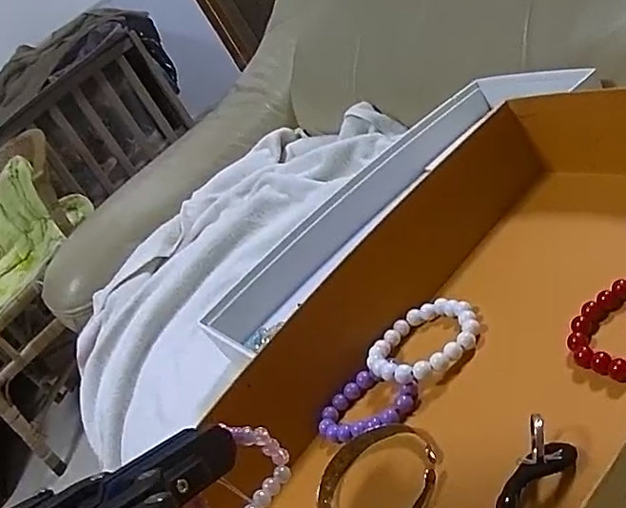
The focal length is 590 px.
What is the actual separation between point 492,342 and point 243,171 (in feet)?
2.027

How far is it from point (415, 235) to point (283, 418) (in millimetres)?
129

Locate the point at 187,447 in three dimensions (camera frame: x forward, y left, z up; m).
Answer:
(0.201, 0.047, -0.067)

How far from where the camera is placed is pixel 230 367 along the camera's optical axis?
43.3 centimetres

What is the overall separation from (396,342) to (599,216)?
13.9 centimetres

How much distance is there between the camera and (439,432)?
0.255m

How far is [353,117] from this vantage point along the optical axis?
665 mm

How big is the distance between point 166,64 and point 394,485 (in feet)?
7.633

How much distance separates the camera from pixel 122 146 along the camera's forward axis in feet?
6.664

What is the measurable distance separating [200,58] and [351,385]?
275.0 centimetres

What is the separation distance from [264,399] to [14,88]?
218.3 cm

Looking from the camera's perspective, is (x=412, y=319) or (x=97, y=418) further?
(x=97, y=418)

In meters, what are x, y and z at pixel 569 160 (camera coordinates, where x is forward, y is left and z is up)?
(0.359, -0.164, 0.068)

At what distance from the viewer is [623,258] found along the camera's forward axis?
268 mm

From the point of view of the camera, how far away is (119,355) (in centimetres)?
63.6

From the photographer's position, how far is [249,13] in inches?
113.69

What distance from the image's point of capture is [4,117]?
77.33 inches

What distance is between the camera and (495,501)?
8.11 inches

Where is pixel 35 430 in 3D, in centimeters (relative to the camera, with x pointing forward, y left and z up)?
(144.6, 78.9, -43.3)

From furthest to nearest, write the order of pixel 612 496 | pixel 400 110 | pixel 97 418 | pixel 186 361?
pixel 400 110, pixel 97 418, pixel 186 361, pixel 612 496

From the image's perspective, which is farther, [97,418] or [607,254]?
[97,418]

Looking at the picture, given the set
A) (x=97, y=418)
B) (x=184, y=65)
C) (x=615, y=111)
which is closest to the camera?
(x=615, y=111)

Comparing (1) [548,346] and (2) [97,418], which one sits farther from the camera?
(2) [97,418]
